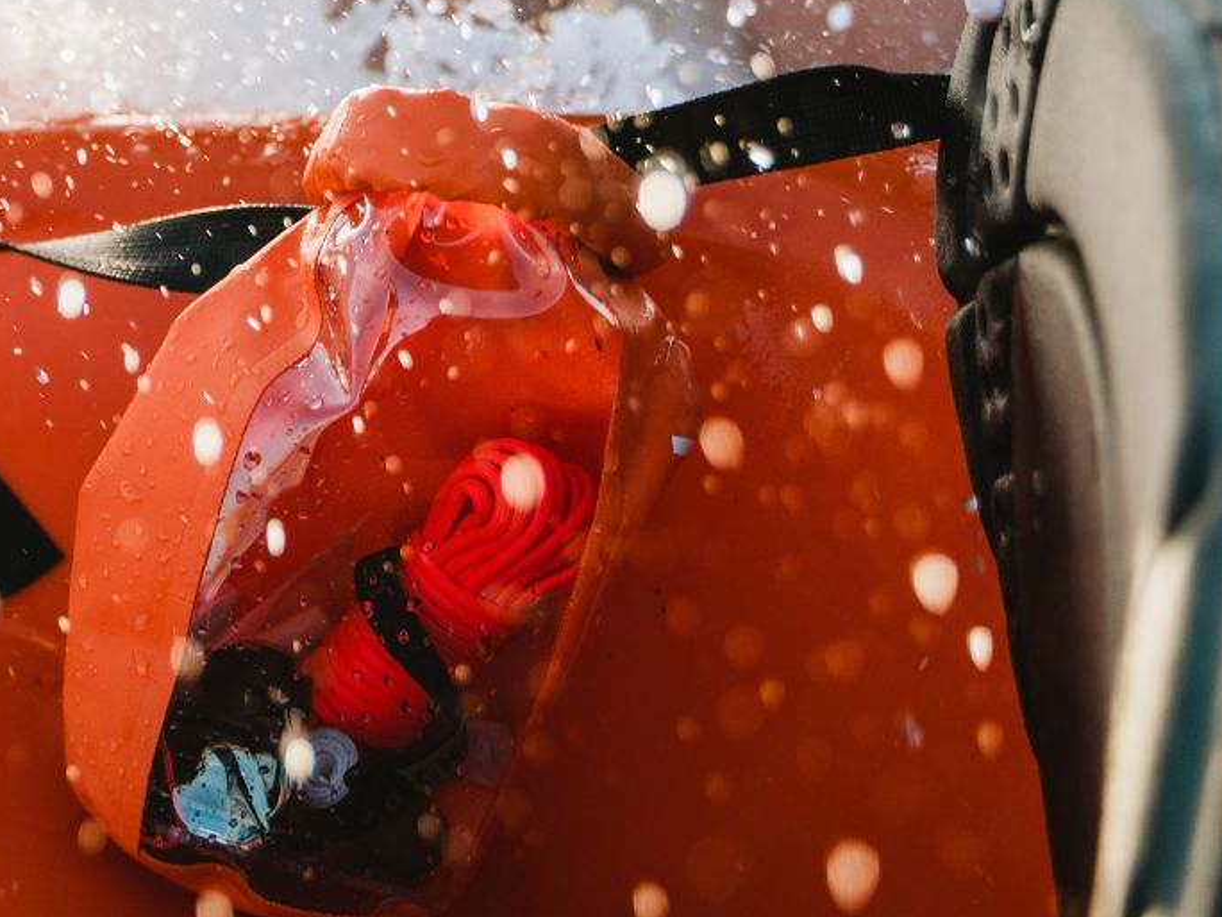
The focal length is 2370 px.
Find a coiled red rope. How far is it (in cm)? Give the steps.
Position in the image: (461, 583)
Opposite edges: (336, 726), (567, 463)
Span in pixels = √((567 - 336)² + (726 - 463)²) = 350 px
True span ≈ 11.0 cm
Depth = focal length × true span / span in pixels = 2370 × 11.0 / 350 = 74.5 cm
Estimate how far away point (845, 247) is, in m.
0.784
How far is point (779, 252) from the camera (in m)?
0.789
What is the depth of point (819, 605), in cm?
76.1
